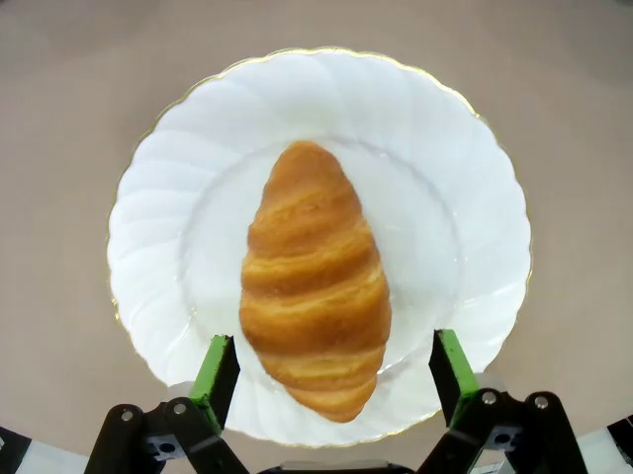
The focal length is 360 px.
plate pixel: (465,178)
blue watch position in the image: not found
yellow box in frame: no
